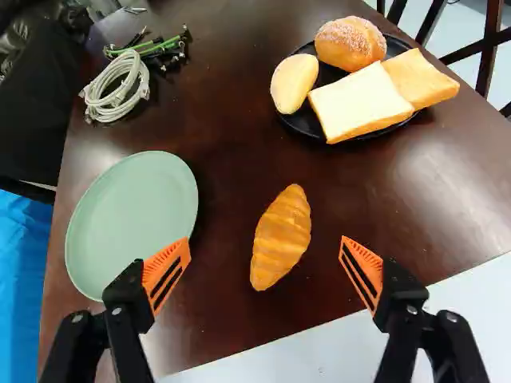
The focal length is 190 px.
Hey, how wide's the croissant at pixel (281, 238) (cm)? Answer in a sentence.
It's about 6.7 cm across.
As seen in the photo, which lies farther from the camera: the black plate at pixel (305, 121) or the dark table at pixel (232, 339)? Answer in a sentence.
The black plate sits farther back.
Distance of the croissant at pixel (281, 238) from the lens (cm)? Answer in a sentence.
The camera is 22.0 cm from the croissant at pixel (281, 238).
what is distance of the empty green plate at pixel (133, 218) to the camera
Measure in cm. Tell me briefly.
About 32.7 cm.
